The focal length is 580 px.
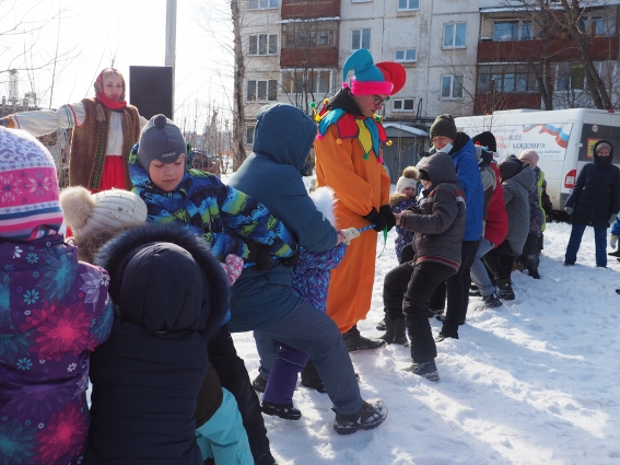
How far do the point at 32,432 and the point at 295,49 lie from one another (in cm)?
3318

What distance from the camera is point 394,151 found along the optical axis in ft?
94.0

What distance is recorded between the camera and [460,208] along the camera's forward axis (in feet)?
14.4

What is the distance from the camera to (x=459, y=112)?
1266 inches

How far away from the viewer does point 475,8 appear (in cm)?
3167

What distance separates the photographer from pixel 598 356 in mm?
4994

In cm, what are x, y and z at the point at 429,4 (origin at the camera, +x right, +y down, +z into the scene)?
(671, -1281, 3247)

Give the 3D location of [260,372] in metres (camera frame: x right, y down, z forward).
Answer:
(-0.32, 0.93, 3.84)

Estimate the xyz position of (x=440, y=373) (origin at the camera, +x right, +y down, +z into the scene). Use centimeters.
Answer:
(98, 106, 433)

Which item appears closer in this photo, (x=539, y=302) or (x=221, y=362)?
(x=221, y=362)

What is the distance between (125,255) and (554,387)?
138 inches

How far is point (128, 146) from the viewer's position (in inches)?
179

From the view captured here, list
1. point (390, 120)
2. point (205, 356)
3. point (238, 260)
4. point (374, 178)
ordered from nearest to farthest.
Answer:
point (205, 356) → point (238, 260) → point (374, 178) → point (390, 120)

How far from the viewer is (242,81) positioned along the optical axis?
662 inches

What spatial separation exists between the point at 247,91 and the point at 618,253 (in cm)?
2872

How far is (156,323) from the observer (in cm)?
172

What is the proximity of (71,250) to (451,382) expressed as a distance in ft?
10.4

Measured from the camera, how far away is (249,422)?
2684 millimetres

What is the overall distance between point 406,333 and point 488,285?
1.79 meters

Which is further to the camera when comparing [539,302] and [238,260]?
[539,302]

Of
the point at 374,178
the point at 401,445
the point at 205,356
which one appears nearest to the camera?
the point at 205,356

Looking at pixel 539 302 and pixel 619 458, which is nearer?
pixel 619 458

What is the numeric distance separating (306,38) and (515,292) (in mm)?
28529
